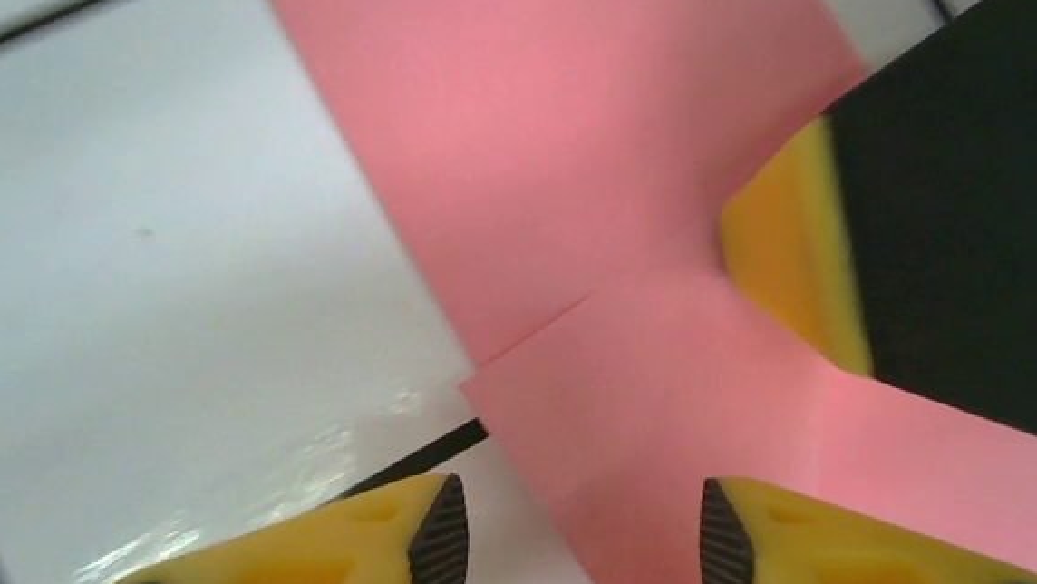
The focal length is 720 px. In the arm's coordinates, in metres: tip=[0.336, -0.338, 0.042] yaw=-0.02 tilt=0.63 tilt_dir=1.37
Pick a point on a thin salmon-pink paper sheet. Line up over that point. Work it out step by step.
Thin salmon-pink paper sheet: at (559, 29)
Where the gripper would land: (557, 471)
Error right in the picture ≈ 0.000 m
Error up in the picture ≈ 0.082 m
Picture right, in the arm's axes = (cos(yaw), sin(yaw)) = (cos(-0.02), sin(-0.02)) = (1.000, -0.020)
Picture up, in the arm's axes = (-sin(yaw), cos(yaw)) = (0.020, 1.000)
Move = error right · picture right + error up · picture up = 0.000 · (1.000, -0.020) + 0.082 · (0.020, 1.000) = (0.002, 0.082) m
Goal = tip + move = (0.336, -0.338) + (0.002, 0.082) = (0.338, -0.256) m
Distance to move = √(0.002² + 0.082²) = 0.082 m
Lined up before the move (within 0.02 m)? 0.082 ≥ 0.02, so no
